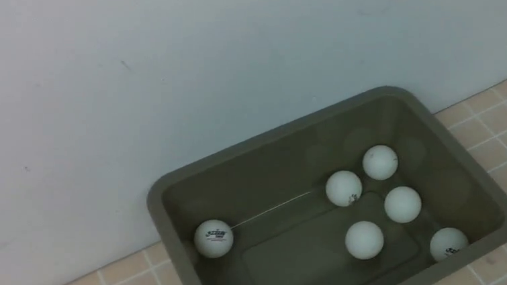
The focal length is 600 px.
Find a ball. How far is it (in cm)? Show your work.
Location: (364, 237)
Edges: (360, 221), (368, 258)
Size in the image = sqrt((368 - 360)^2 + (258 - 221)^2) = 38 px
True size: about 3.9 cm
Distance = focal length * true size / size in the image = 600 * 3.9 / 38 = 61.6 cm
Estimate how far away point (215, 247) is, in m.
0.616
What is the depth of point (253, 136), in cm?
62.6
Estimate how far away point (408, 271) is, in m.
0.636
